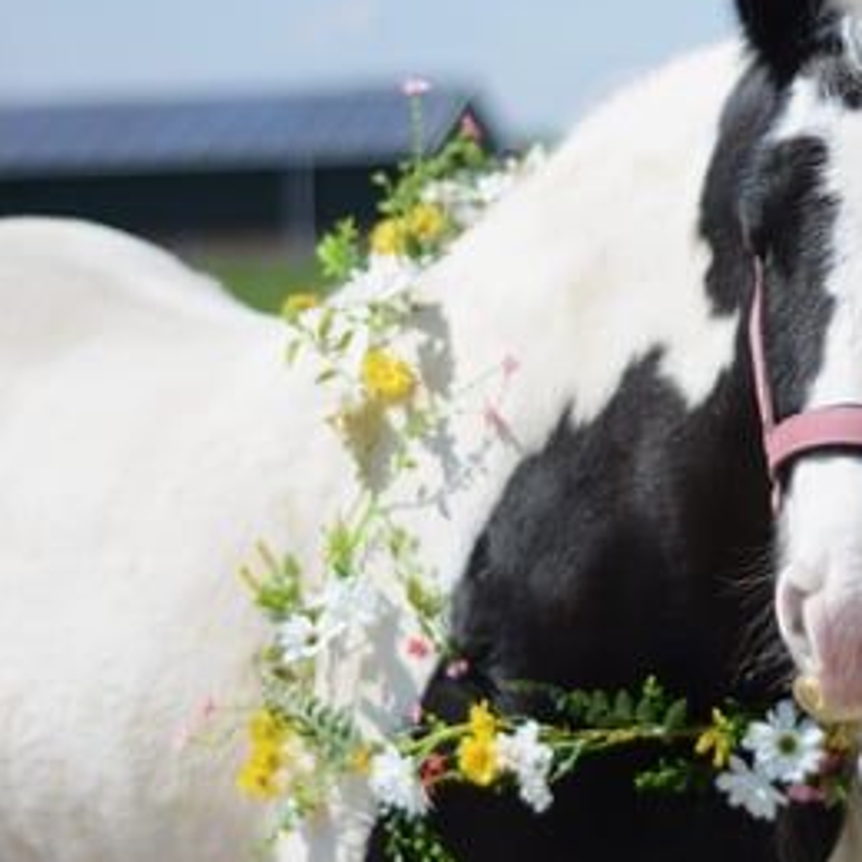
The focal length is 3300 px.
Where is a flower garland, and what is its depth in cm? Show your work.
Pixel: (416, 608)
Edges: (329, 237), (535, 807)
Size in the image = √((535 − 329)² + (807 − 237)²) = 606 px
Real size ≈ 47.0 cm
Distance from the camera = focal length × real size / size in the image = 3300 × 47.0 / 606 = 255.9 cm
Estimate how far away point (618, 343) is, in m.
2.470
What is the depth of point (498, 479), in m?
2.514
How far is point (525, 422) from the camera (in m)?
2.513
